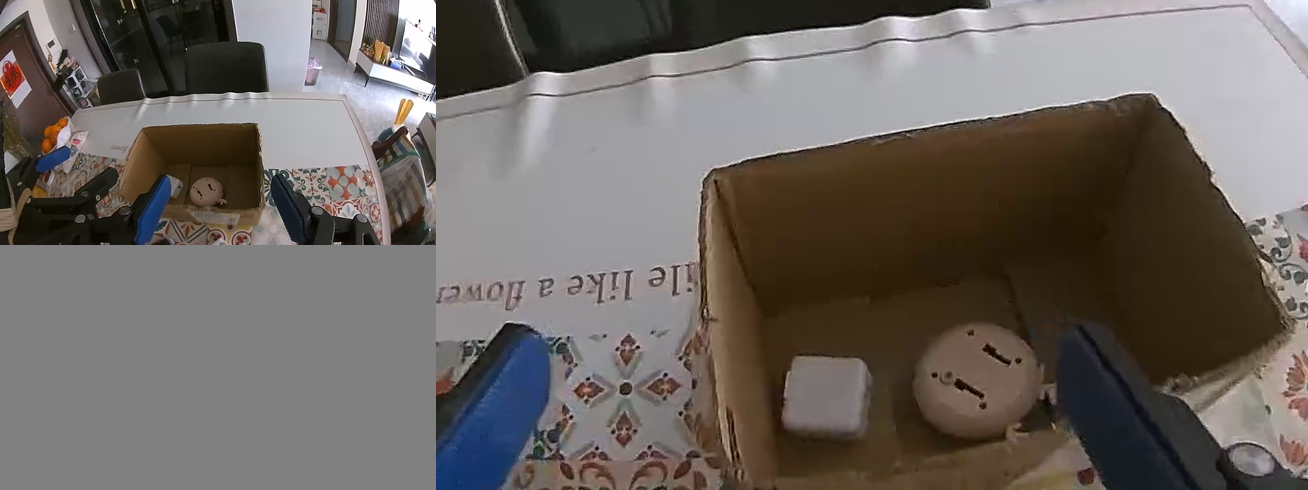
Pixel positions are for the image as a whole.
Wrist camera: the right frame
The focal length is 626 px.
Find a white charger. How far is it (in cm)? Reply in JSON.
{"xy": [826, 396], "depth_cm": 32.2}
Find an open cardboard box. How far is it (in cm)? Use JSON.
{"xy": [970, 174], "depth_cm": 30.8}
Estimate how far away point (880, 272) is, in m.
0.37
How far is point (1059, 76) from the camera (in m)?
0.52
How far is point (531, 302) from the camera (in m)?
0.43
